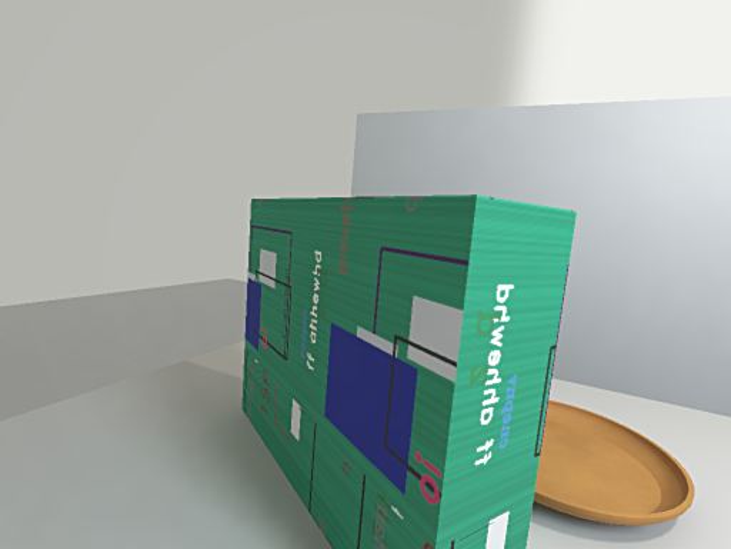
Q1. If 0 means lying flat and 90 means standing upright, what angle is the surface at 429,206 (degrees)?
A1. 90

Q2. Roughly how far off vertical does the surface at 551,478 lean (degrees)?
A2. 90

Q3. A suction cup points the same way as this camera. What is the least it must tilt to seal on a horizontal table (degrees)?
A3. 83

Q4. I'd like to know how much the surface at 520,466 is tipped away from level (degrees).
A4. 90

